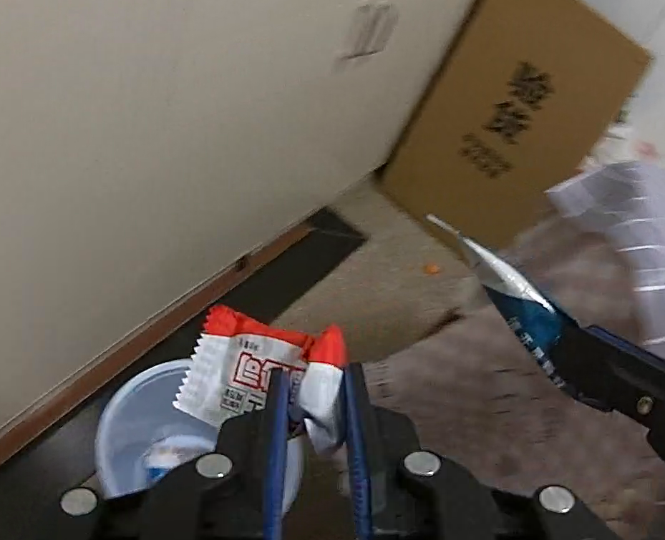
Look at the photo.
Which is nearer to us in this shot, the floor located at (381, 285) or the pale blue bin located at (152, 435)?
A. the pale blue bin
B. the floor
A. the pale blue bin

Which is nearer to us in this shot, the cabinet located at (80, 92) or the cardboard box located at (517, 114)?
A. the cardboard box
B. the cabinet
B. the cabinet

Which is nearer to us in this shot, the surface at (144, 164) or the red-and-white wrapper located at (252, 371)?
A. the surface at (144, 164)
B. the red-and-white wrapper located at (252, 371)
B. the red-and-white wrapper located at (252, 371)

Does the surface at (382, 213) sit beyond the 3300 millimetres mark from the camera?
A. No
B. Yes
A. No

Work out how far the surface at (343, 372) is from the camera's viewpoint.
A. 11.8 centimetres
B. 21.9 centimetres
A. 11.8 centimetres

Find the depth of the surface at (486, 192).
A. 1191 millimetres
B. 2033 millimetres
A. 1191 millimetres

